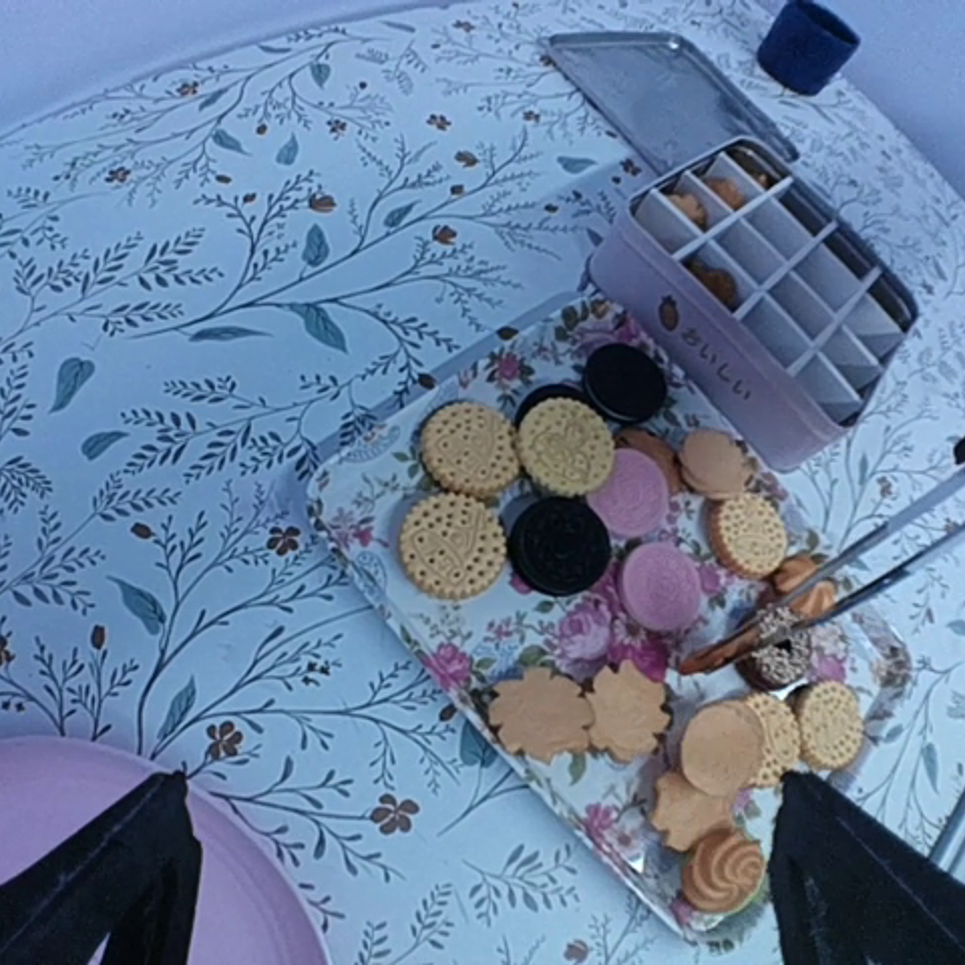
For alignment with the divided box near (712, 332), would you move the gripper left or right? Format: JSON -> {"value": "right"}
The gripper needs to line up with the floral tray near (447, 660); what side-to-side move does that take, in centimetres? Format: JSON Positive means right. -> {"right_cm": -1.5}
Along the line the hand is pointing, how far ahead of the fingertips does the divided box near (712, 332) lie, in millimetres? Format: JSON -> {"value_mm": 287}
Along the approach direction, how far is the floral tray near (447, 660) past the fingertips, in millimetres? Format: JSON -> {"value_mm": 162}
